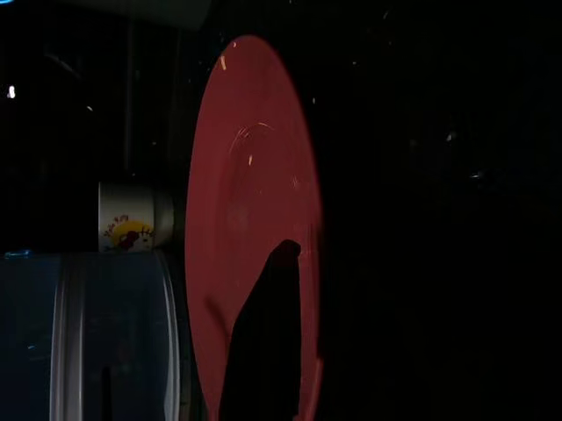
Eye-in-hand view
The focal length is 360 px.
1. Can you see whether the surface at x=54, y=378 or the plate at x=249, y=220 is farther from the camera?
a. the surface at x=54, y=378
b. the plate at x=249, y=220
a.
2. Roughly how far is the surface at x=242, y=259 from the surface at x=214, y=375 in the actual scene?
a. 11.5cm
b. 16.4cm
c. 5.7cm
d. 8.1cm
d.
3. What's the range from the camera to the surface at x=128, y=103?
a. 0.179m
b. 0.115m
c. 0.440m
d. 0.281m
c.
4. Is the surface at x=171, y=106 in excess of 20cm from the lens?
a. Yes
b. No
a.
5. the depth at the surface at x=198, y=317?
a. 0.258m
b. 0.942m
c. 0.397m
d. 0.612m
a.
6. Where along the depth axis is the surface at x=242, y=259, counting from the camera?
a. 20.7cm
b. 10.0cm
a.
